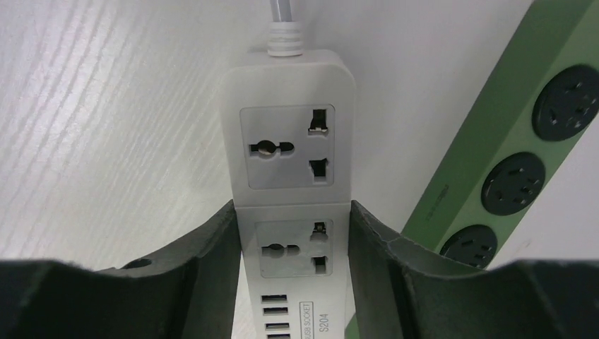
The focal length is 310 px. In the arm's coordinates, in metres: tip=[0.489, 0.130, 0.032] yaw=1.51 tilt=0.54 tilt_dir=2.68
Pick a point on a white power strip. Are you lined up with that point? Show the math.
White power strip: at (285, 95)
Spot straight below the gripper: (294, 204)
Offset right in the image ~ -0.008 m
Offset up in the image ~ 0.057 m
Image right, in the arm's axes = (cos(yaw), sin(yaw)) = (cos(1.51), sin(1.51)) = (0.061, 0.998)
Image up, in the arm's axes = (-sin(yaw), cos(yaw)) = (-0.998, 0.061)
Move = offset right * image right + offset up * image up = -0.008 * (0.061, 0.998) + 0.057 * (-0.998, 0.061) = (-0.057, -0.005) m
Goal = tip + move = (0.489, 0.130) + (-0.057, -0.005) = (0.432, 0.125) m
Length of the move = sqrt((-0.057)**2 + (-0.005)**2) = 0.057 m
Lined up (within 0.02 m)? 0.057 >= 0.02, so no
